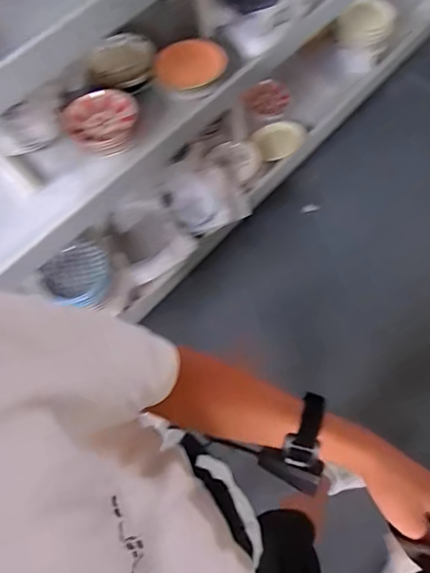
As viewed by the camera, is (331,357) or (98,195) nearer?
(98,195)

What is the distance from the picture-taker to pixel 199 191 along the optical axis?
1526mm

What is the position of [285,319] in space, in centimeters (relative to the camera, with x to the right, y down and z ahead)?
(28.3, 12.0, 175.7)

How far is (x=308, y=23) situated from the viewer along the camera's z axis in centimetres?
127.5

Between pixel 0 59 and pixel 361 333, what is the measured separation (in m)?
1.455

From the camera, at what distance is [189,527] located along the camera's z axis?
39.6 centimetres

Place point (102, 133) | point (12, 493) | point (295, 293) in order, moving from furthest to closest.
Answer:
point (295, 293) > point (102, 133) > point (12, 493)

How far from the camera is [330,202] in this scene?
5.967ft

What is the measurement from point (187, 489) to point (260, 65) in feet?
3.946

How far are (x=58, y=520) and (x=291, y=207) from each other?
158.7cm

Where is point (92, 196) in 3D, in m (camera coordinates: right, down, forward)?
(-0.314, -0.245, 1.228)

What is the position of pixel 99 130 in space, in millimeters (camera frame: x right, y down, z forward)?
(-300, -422, 1217)

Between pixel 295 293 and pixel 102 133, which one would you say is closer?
pixel 102 133

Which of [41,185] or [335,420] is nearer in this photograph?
[335,420]

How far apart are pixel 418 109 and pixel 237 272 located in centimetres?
112.0

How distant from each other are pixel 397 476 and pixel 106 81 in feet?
4.167

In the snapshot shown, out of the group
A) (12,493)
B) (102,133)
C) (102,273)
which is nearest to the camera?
(12,493)

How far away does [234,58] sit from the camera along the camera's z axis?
1.306 metres

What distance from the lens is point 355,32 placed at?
1.699 meters

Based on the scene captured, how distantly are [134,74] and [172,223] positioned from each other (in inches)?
19.13

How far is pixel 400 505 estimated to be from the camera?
1.465ft

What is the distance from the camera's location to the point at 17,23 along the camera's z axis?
3.385 feet

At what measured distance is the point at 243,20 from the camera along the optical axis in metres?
1.229
